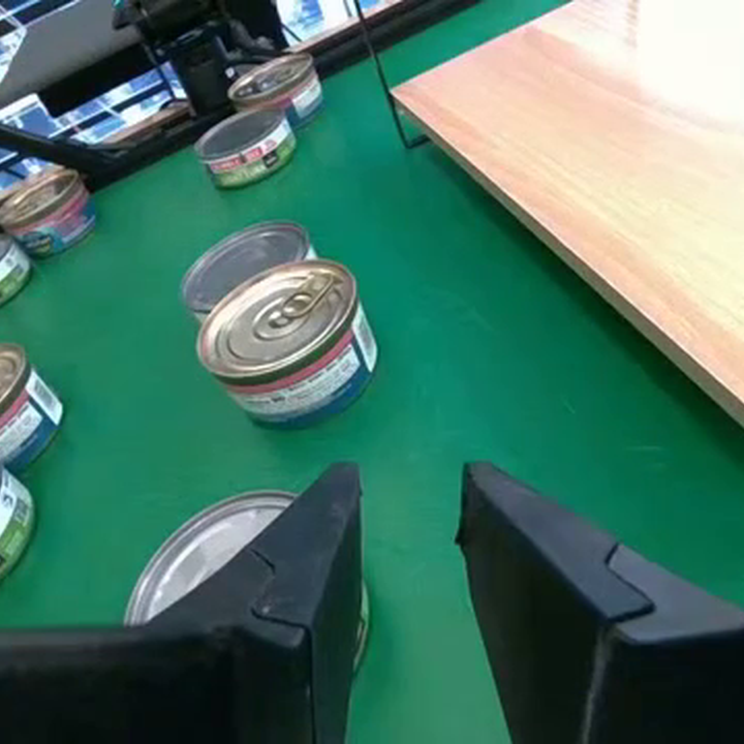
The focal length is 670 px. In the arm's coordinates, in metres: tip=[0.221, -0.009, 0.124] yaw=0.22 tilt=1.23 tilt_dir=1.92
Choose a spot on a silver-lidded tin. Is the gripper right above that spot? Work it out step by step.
Silver-lidded tin: at (187, 559)
Going straight down, the gripper lands: below the picture
Error right in the picture ≈ -0.120 m
Error up in the picture ≈ 0.079 m
Picture right, in the arm's axes = (cos(yaw), sin(yaw)) = (cos(0.22), sin(0.22)) = (0.976, 0.218)
Picture up, in the arm's axes = (-sin(yaw), cos(yaw)) = (-0.218, 0.976)
Move = error right × picture right + error up × picture up = -0.120 × (0.976, 0.218) + 0.079 × (-0.218, 0.976) = (-0.134, 0.051) m
Goal = tip + move = (0.221, -0.009) + (-0.134, 0.051) = (0.087, 0.042) m
Length of the move = √((-0.134)² + 0.051²) = 0.143 m
Lined up (within 0.02 m)? 0.143 ≥ 0.02, so no
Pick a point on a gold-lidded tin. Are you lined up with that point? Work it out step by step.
Gold-lidded tin: at (286, 342)
Going straight down, the gripper lands: below the picture
Error right in the picture ≈ -0.076 m
Error up in the picture ≈ 0.175 m
Picture right, in the arm's axes = (cos(yaw), sin(yaw)) = (cos(0.22), sin(0.22)) = (0.976, 0.218)
Picture up, in the arm's axes = (-sin(yaw), cos(yaw)) = (-0.218, 0.976)
Move = error right × picture right + error up × picture up = -0.076 × (0.976, 0.218) + 0.175 × (-0.218, 0.976) = (-0.112, 0.154) m
Goal = tip + move = (0.221, -0.009) + (-0.112, 0.154) = (0.109, 0.145) m
Length of the move = √((-0.112)² + 0.154²) = 0.190 m
Lined up (within 0.02 m)? 0.190 ≥ 0.02, so no
